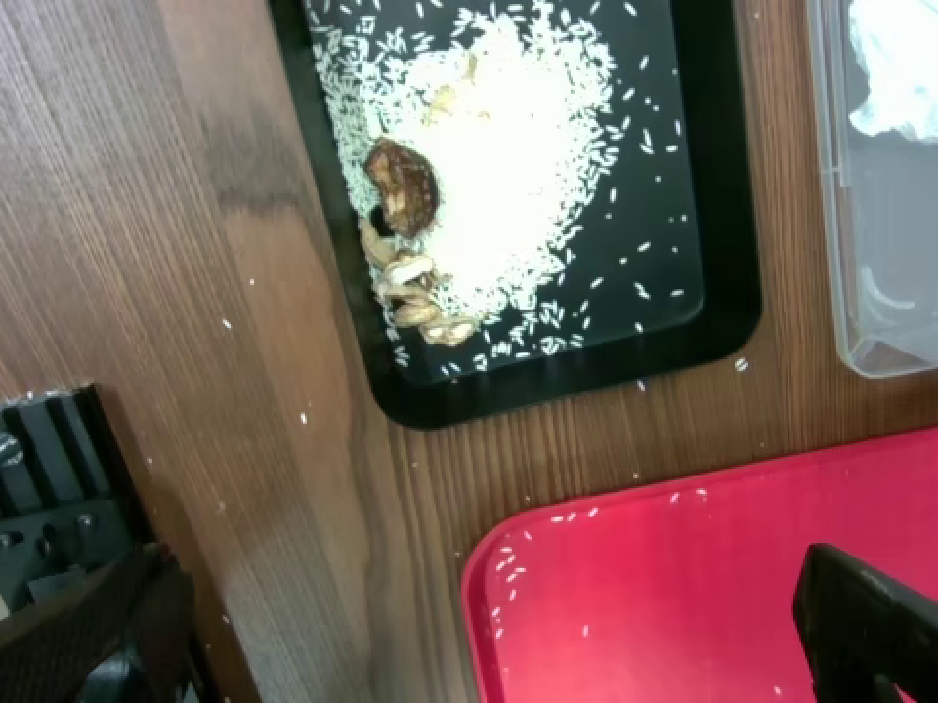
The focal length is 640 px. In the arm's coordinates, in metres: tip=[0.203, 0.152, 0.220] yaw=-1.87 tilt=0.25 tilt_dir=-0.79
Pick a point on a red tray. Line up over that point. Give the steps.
Red tray: pixel (630, 586)
Going straight down, the gripper lands at: (437, 313)
Offset right in the picture ≈ 0.113 m
Offset up in the picture ≈ -0.169 m
Picture right, in the arm's axes = (cos(yaw), sin(yaw)) = (cos(-1.87), sin(-1.87)) = (-0.295, -0.956)
Picture up, in the arm's axes = (-sin(yaw), cos(yaw)) = (0.956, -0.295)
Move = offset right × picture right + offset up × picture up = 0.113 × (-0.295, -0.956) + (-0.169) × (0.956, -0.295) = (-0.195, -0.058) m
New position = tip + move = (0.203, 0.152) + (-0.195, -0.058) = (0.008, 0.094) m
Length of the move = √((-0.195)² + (-0.058)²) = 0.203 m
Already lined up (within 0.02 m)? 0.203 ≥ 0.02, so no
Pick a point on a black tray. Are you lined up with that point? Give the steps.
Black tray: pixel (698, 329)
Going straight down, the gripper lands at: (437, 313)
Offset right in the picture ≈ 0.139 m
Offset up in the picture ≈ -0.010 m
Picture right, in the arm's axes = (cos(yaw), sin(yaw)) = (cos(-1.87), sin(-1.87)) = (-0.295, -0.956)
Picture up, in the arm's axes = (-sin(yaw), cos(yaw)) = (0.956, -0.295)
Move = offset right × picture right + offset up × picture up = 0.139 × (-0.295, -0.956) + (-0.010) × (0.956, -0.295) = (-0.051, -0.130) m
New position = tip + move = (0.203, 0.152) + (-0.051, -0.130) = (0.152, 0.022) m
Length of the move = √((-0.051)² + (-0.130)²) = 0.140 m
Lined up (within 0.02 m)? 0.140 ≥ 0.02, so no
